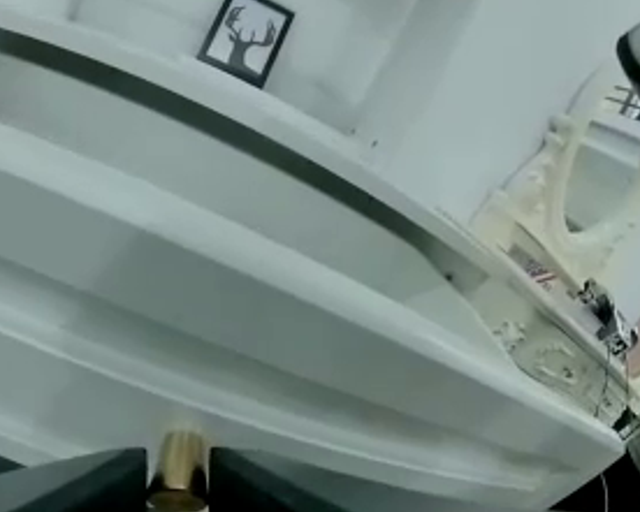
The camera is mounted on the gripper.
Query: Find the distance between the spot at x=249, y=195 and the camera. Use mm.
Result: That's 387 mm.
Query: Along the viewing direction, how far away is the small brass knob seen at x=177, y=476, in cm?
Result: 8.4 cm from the camera.
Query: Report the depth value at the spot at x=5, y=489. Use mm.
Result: I'd estimate 44 mm.
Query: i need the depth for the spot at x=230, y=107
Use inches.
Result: 9.8 in from the camera.
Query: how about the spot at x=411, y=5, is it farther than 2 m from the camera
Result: no
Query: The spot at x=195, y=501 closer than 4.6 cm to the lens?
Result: no
